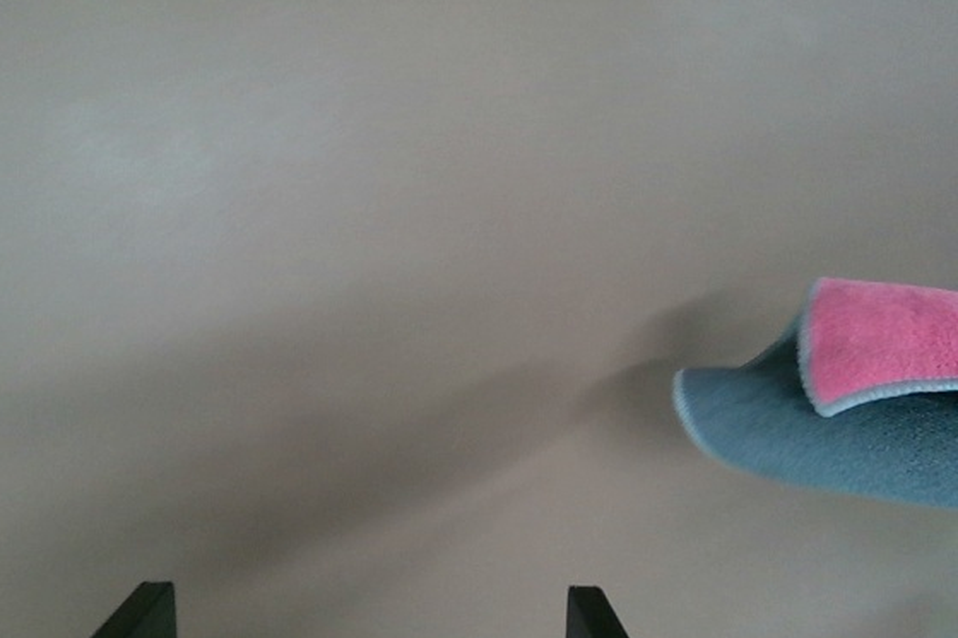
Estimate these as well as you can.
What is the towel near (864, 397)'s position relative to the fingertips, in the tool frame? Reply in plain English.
22.5 cm right, 2.6 cm up and 15.3 cm forward.
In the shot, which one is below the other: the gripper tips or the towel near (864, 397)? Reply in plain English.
The gripper tips appear below the towel near (864, 397) in the shot.
